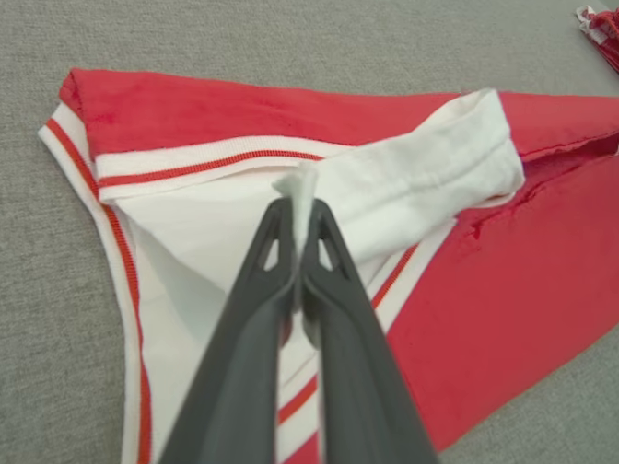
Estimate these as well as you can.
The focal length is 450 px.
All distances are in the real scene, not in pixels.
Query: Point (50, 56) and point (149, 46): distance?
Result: approx. 0.044 meters
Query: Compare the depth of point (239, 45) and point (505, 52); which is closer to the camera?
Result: point (239, 45)
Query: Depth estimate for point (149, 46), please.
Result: approx. 0.201 meters
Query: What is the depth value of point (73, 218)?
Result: approx. 0.153 meters
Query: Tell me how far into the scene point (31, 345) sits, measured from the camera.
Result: approx. 0.134 meters
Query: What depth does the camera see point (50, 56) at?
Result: approx. 0.176 meters
